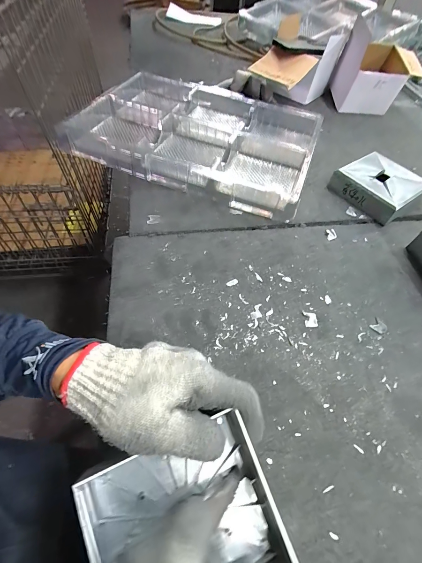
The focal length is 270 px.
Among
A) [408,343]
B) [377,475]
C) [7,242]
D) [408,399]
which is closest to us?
[377,475]

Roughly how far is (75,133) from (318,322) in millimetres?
552

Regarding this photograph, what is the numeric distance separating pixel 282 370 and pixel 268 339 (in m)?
0.041

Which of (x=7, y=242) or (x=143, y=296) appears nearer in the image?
(x=143, y=296)

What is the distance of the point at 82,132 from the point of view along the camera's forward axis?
0.524m

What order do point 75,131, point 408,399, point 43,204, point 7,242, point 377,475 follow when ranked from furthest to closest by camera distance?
point 7,242 → point 43,204 → point 75,131 → point 408,399 → point 377,475

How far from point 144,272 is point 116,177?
1.178 metres

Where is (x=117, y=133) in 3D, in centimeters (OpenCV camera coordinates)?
(-20.8, -33.0, 61.2)

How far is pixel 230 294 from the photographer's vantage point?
386 mm

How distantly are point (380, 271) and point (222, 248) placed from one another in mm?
249

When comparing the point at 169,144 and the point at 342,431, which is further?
the point at 169,144

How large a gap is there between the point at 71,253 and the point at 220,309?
987 millimetres

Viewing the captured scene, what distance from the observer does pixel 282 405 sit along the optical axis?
0.305 metres

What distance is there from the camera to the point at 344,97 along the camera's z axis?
69.1 centimetres

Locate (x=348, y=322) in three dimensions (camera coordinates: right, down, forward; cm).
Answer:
(18.7, 5.5, 37.3)

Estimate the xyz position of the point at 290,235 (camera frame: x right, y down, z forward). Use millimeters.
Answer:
(133, -77, 459)

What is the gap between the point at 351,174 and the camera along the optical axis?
0.497 m

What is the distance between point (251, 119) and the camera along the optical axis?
0.623m

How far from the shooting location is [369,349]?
0.352 m

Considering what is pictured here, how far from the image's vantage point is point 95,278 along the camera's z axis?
3.823ft

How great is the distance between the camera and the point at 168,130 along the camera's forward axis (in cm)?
58.3

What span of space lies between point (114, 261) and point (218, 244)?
0.161 meters

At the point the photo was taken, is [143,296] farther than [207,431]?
Yes
